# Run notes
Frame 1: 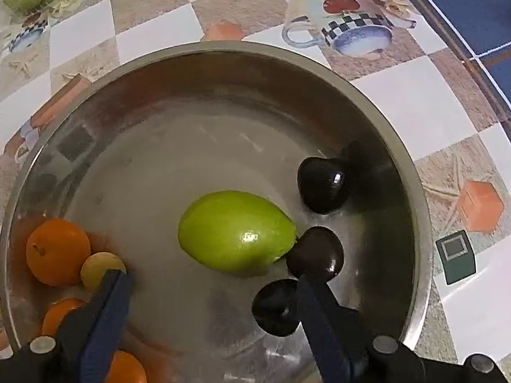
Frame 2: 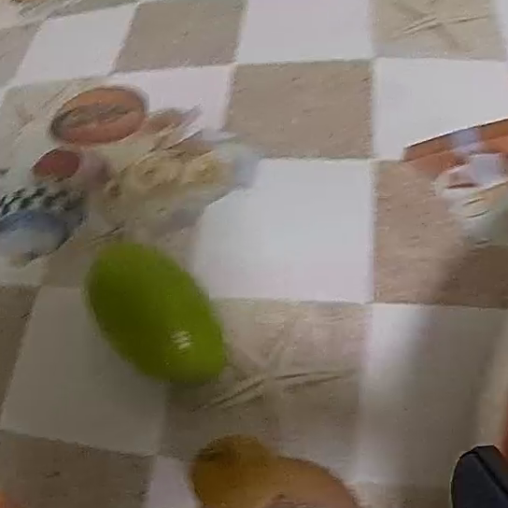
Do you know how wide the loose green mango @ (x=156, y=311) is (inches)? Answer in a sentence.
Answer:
Measured across, the loose green mango @ (x=156, y=311) comes to 1.3 inches.
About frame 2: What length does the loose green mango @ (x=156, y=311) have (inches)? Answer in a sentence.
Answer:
The span of the loose green mango @ (x=156, y=311) along its longest direction is 2.2 inches.
